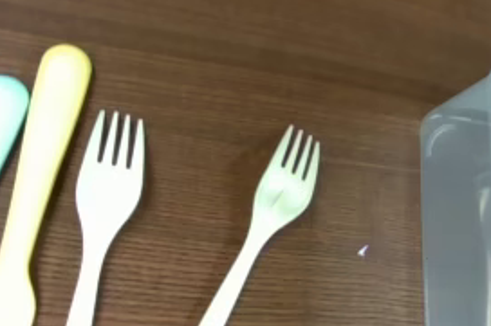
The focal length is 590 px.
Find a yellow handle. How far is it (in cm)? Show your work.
Pixel: (64, 72)
Edge pixels: (7, 262), (73, 45)
Apparent span = √((73 − 7)² + (262 − 45)²) = 227 px
Physical span ≈ 10.1 cm
Depth = focal length × physical span / apparent span = 590 × 10.1 / 227 = 26.3 cm
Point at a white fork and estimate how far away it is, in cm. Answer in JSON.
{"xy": [284, 195], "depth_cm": 28.7}
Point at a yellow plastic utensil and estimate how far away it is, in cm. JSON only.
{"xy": [2, 307], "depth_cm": 23.3}
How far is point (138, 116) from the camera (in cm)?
28.1
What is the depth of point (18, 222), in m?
0.242
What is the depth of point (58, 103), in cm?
25.9
